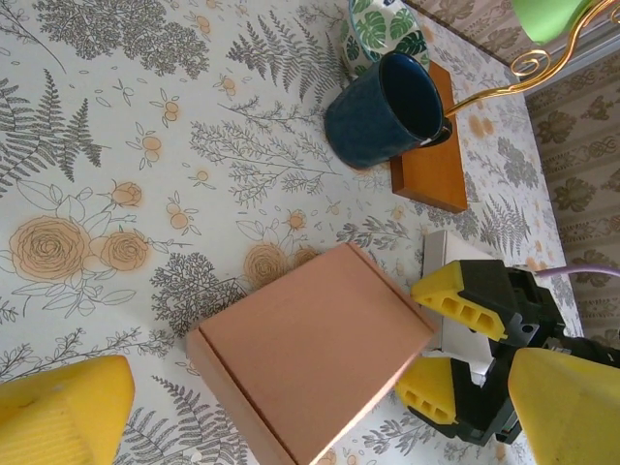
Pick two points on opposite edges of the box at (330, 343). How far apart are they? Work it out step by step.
Real span ≈ 15.1 cm
Opposite edges: (228, 413), (405, 293)
Span in the image = √((405 - 228)² + (413 - 293)²) = 214 px
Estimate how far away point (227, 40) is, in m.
0.343
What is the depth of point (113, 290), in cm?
24.1
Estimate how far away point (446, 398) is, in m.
0.287
